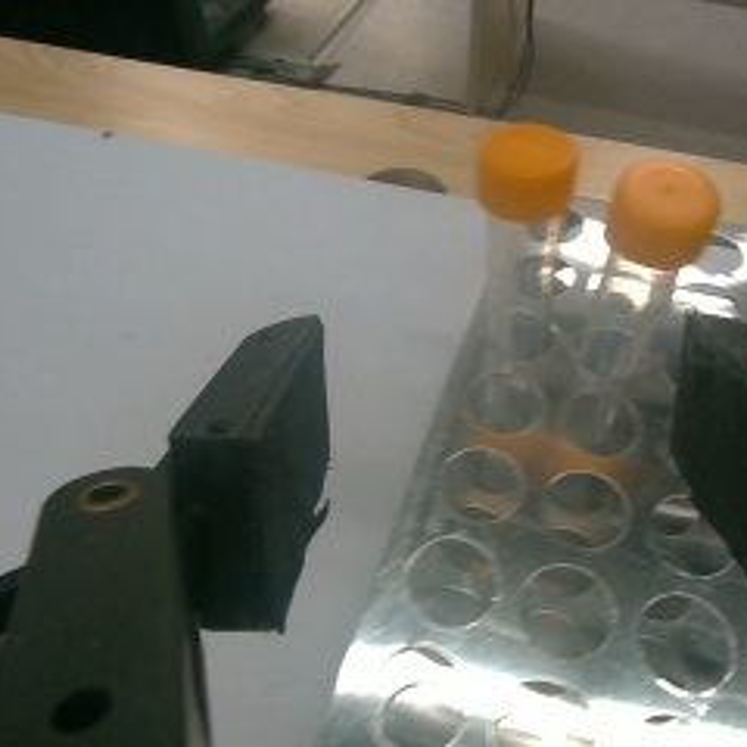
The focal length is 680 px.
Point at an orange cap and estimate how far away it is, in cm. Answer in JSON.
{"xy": [530, 150], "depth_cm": 13.7}
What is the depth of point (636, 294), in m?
0.14
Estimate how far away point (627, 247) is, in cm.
13.3
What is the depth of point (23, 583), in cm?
5.9
